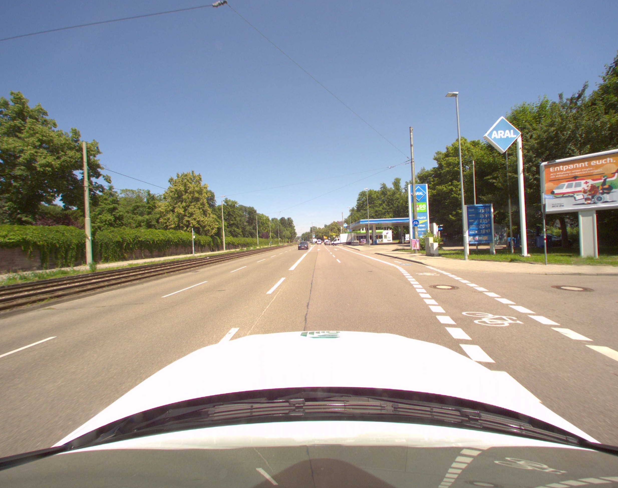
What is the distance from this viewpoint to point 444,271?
1085cm

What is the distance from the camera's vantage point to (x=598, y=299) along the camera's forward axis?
555 centimetres

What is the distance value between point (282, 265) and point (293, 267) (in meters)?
2.35

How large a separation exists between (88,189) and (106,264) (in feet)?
21.5

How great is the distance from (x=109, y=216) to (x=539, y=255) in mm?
57909

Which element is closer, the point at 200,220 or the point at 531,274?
the point at 531,274

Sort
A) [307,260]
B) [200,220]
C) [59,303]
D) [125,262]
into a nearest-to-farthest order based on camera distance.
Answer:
1. [59,303]
2. [307,260]
3. [125,262]
4. [200,220]

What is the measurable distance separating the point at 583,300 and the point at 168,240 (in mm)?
37007

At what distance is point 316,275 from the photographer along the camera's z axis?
33.4 ft

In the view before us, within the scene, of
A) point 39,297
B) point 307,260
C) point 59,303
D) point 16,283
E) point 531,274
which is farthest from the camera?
point 307,260

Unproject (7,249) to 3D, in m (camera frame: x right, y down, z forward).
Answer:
(-19.46, 0.35, 16.44)

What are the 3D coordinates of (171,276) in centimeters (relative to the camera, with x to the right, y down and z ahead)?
(-689, 160, 1250)

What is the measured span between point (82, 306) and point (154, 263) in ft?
57.5

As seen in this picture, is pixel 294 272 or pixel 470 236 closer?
pixel 294 272

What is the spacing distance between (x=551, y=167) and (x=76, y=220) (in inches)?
1405

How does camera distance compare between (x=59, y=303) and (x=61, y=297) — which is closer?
(x=59, y=303)

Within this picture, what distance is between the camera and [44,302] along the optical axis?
7215mm

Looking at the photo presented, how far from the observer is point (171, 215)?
4447 cm

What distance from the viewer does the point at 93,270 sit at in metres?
16.3

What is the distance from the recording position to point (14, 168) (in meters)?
19.8

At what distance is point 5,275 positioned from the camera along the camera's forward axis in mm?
14408

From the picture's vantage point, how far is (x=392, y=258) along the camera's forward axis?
19.5 m

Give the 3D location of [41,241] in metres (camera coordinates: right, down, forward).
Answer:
(-18.80, -0.21, 17.81)
